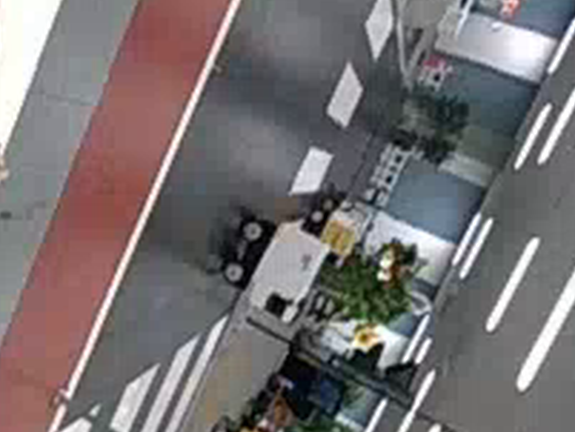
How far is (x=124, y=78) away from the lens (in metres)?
2.203

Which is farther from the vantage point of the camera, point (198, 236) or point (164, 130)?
point (198, 236)

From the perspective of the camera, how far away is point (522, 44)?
13.926 m

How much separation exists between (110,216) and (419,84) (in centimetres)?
1298.0

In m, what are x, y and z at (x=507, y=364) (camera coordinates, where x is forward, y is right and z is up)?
(6.856, 2.172, -1.490)

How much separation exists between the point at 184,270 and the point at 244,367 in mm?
5342

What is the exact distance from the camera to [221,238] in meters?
4.831

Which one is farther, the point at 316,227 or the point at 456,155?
the point at 456,155

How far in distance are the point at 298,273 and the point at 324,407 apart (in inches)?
376.68

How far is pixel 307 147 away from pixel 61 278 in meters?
4.359

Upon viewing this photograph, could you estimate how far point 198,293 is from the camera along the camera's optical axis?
16.301 ft

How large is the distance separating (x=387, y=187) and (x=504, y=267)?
6.047m

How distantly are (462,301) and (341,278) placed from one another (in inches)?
124.30

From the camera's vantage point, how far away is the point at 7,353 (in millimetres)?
2300

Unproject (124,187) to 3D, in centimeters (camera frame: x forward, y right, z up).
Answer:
(266.9, -72.0, 12.5)

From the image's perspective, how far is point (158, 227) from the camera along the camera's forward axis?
131.65 inches

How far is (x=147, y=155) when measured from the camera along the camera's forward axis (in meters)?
2.749

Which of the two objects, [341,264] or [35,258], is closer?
[35,258]

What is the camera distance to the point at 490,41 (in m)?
14.094

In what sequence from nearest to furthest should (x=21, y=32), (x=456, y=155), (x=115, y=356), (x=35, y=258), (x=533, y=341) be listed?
(x=21, y=32) → (x=35, y=258) → (x=115, y=356) → (x=533, y=341) → (x=456, y=155)

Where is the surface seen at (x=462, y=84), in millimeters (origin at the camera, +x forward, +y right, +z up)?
(14570, 3805, 2960)

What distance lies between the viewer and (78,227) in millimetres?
2408

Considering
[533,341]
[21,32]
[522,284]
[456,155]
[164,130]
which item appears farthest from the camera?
[456,155]
